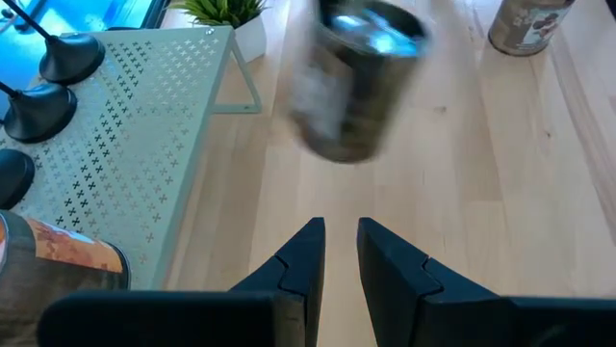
Quick check: fingertips to the orange label at (x=64, y=246), along the approach axis, how far? Answer: 2.3 inches
What up/down adjustment of the end effector, in its own frame, centers it on the orange label at (x=64, y=246)? Answer: down by 1.7 inches
Say whether the orange label at (x=64, y=246) is left of the gripper. (yes/no) Answer: yes
